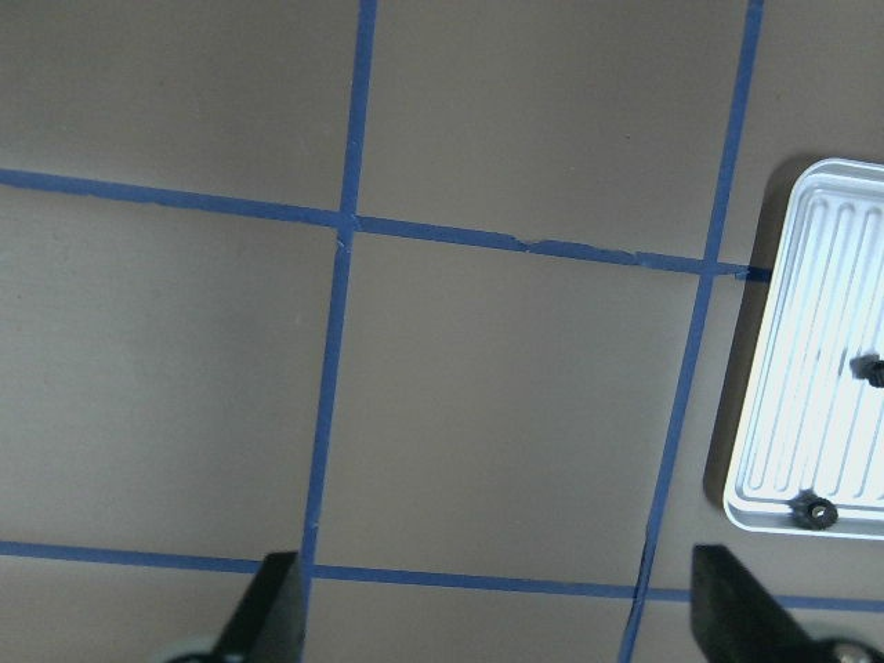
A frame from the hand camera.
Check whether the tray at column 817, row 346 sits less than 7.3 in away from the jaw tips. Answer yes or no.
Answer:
No.
